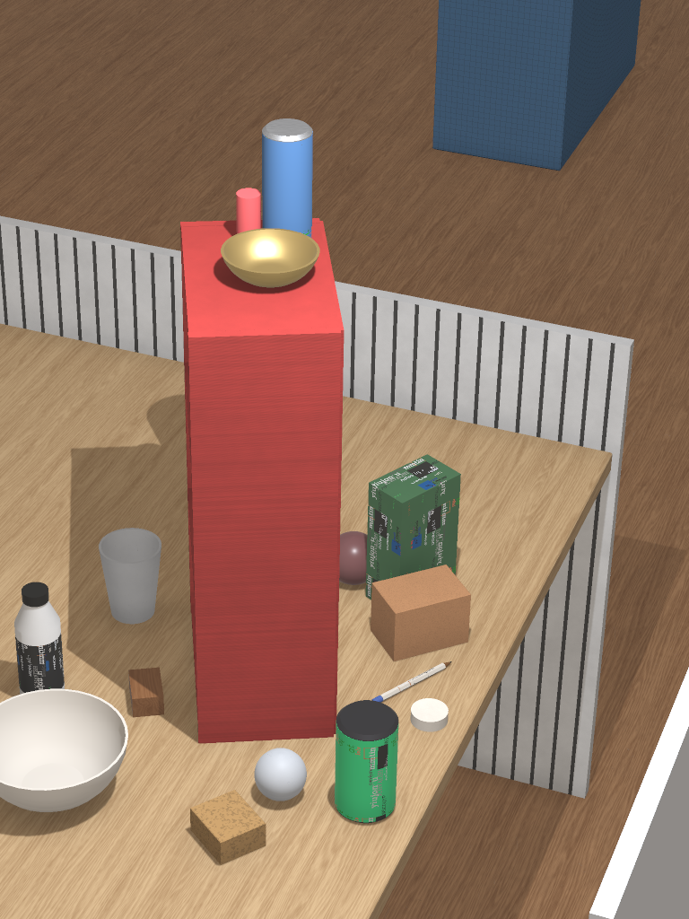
### Can you tell how far the block near (146,692) is from the camera?
2.47 m

### Say how much deeper the surface at (314,205) sits than the surface at (300,223).
2.70 m

### How far are the block near (146,692) and the box near (228,827) from each other?
0.25 m

### From the camera's point of view, which is nearer: the bowl near (270,256) or the surface at (327,210)?
The bowl near (270,256)

